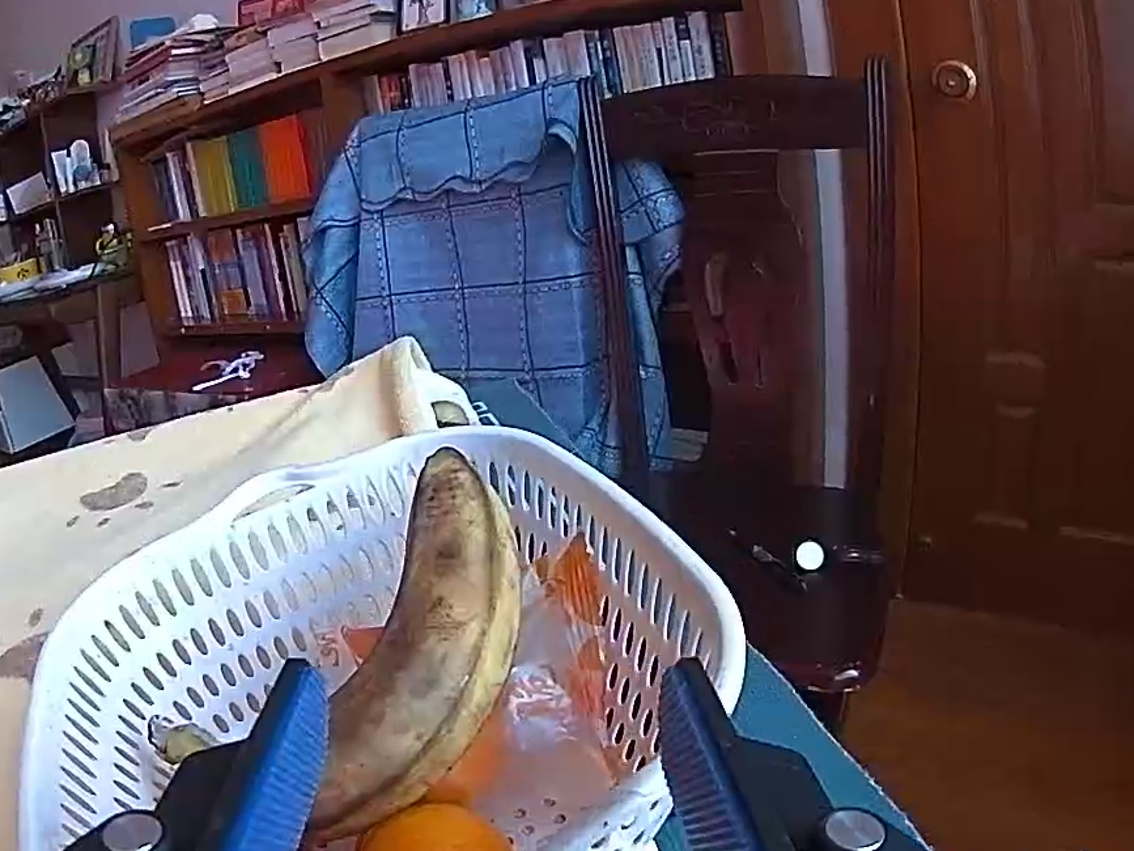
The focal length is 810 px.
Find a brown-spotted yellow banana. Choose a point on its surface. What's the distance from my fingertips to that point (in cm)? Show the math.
Where the fingertips would meet: at (492, 700), depth ≈ 12.9 cm
Brown-spotted yellow banana: at (411, 708), depth ≈ 16.9 cm
Forward = object depth - fingertip depth = 16.9 - 12.9 = 4.0 cm
Right of the fingertips ≈ -1.7 cm
Down from the fingertips ≈ 1.3 cm
Distance = √(forward² + right² + down²) = √(4.0² + (-1.7)² + 1.3²) = 4.5 cm
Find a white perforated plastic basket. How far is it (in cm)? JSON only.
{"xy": [185, 633], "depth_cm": 25.0}
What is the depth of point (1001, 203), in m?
1.031
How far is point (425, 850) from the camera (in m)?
0.162
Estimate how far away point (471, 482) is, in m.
0.212
